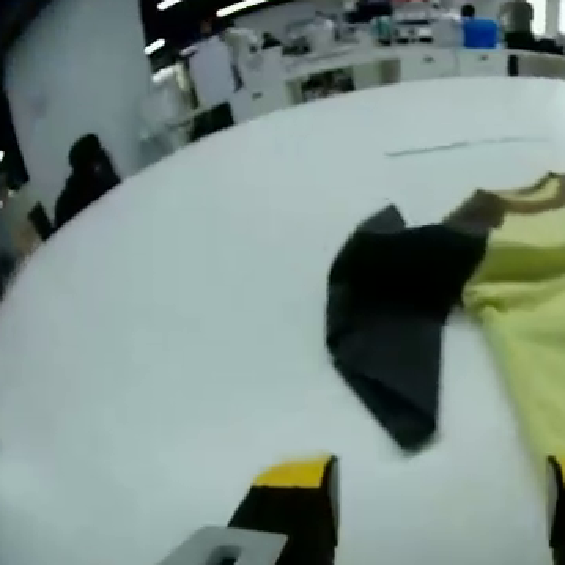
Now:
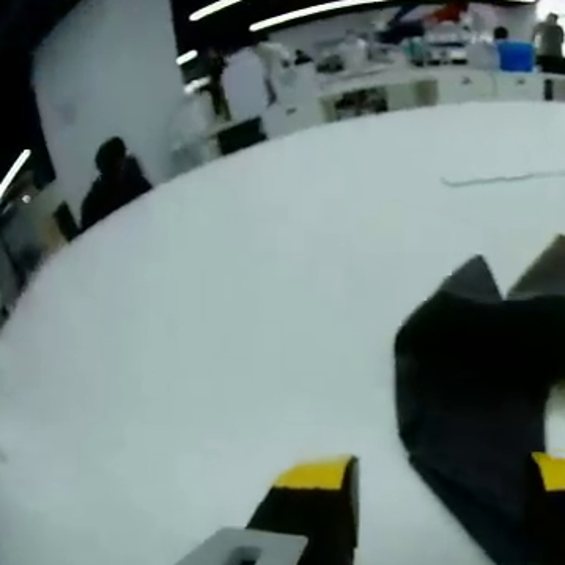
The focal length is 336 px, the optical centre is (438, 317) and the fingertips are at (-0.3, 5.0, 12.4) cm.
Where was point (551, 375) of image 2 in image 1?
[447, 293]
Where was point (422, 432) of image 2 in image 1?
[344, 338]
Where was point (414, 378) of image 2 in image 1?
[341, 302]
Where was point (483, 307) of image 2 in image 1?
[386, 237]
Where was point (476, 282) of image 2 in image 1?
[389, 224]
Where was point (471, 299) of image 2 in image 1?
[380, 234]
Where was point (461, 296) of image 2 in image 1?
[373, 233]
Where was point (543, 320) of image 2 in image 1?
[432, 244]
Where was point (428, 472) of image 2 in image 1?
[349, 372]
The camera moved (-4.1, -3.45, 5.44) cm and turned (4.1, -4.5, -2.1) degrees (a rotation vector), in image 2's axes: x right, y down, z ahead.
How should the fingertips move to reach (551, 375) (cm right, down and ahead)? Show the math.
In image 1: (447, 293)
Lens distortion: too large to triangulate
Estimated depth ~ 19.0 cm
Right of the camera ~ 6.7 cm
Down from the camera ~ 3.4 cm
From the fingertips = (right, down, depth) - fingertips = (6.7, 3.4, 19.0) - (-0.3, 5.0, 12.4) = (7.0, -1.6, 6.6) cm
Between the fingers? no
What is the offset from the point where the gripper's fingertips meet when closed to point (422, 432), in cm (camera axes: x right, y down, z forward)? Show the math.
In image 1: (344, 338)
Lens distortion: small
Corrected for the turn = (344, 338) rotated by (-4.1, 4.5, 2.1) degrees = (370, 359)
Shift in y = 359 - 432 = -73 px
Pixels from centre = 359 - 317 = 42 px
Depth = (focal length * move down - pixels from centre * move ahead) / shift = (336 * (-3.45) - 42 * 5.44) / (-73) = (-1159.2 - 228.48) / (-73) = -1387.68 / (-73) = 19.0 cm
Right of the camera ~ -1.0 cm
Down from the camera ~ 6.8 cm
From the fingertips = (right, down, depth) - fingertips = (-1.0, 6.8, 19.0) - (-0.3, 5.0, 12.4) = (-0.7, 1.8, 6.6) cm
Between the fingers? no
